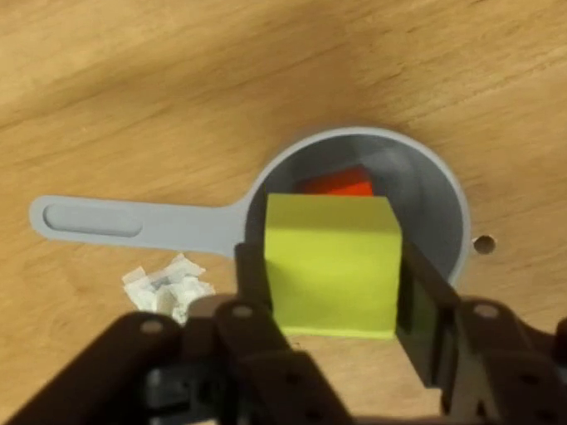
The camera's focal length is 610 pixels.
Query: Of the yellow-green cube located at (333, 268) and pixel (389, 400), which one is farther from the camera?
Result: pixel (389, 400)
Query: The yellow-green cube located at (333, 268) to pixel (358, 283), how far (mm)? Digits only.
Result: 7
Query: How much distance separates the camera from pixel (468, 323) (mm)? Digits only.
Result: 127
